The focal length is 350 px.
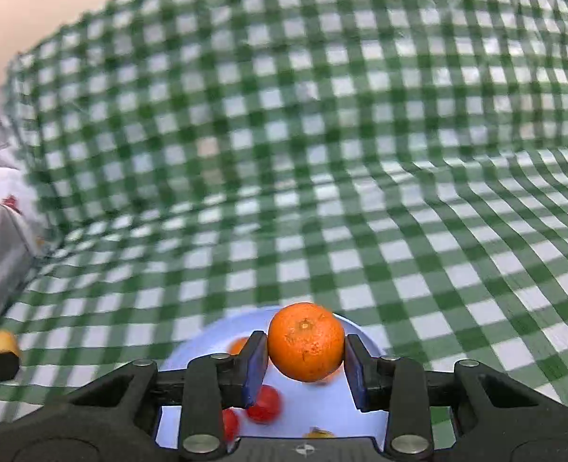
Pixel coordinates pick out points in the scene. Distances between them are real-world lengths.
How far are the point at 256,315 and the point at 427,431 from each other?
28.4 centimetres

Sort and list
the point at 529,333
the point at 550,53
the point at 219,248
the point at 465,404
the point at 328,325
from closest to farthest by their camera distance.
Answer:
the point at 465,404 < the point at 328,325 < the point at 529,333 < the point at 219,248 < the point at 550,53

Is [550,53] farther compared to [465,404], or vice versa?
[550,53]

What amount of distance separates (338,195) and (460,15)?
0.434 meters

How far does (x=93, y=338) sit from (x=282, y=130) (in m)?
0.436

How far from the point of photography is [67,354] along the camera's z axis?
351 mm

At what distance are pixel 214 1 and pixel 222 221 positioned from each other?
1.279ft

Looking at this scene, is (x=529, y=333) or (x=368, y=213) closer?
(x=529, y=333)

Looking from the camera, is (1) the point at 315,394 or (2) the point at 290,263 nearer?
(1) the point at 315,394

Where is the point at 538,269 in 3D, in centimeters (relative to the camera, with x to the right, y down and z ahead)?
(28.9, 3.9, 32.5)

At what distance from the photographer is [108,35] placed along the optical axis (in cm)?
53.1

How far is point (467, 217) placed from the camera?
1.430 feet

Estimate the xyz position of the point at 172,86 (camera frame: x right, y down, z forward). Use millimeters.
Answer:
(-194, -249, 552)

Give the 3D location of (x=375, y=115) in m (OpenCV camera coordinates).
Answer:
(0.156, -0.205, 0.583)

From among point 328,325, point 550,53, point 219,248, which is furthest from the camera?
point 550,53

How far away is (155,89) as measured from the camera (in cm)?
55.2

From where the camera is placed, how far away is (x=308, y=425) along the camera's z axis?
24.1 centimetres

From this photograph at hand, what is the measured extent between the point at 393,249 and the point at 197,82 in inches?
16.46

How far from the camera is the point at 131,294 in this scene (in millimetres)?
431

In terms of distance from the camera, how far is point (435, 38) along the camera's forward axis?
1.739 feet

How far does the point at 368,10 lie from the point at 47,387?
0.732 meters

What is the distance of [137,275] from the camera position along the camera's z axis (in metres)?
0.461

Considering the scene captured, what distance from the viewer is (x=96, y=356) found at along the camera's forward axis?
0.348 metres
